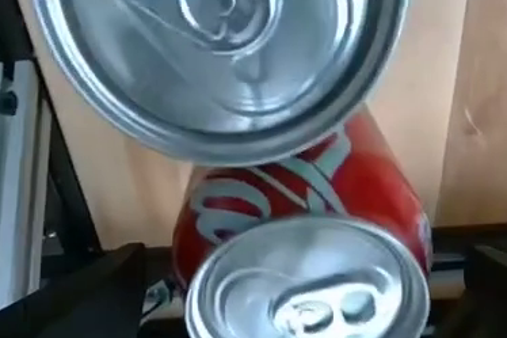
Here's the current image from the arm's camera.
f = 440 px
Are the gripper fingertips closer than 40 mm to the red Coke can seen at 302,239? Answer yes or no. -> Yes
